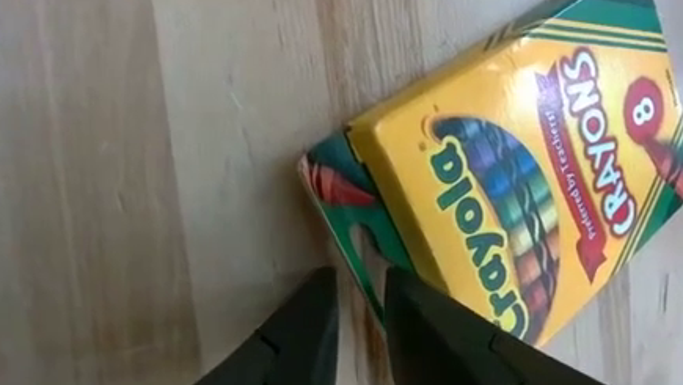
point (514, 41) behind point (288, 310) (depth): 33 mm.
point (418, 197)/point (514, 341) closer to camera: Point (514, 341).
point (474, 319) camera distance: 82 mm.
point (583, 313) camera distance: 150 mm.
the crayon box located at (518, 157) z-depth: 118 mm.
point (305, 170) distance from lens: 102 mm.
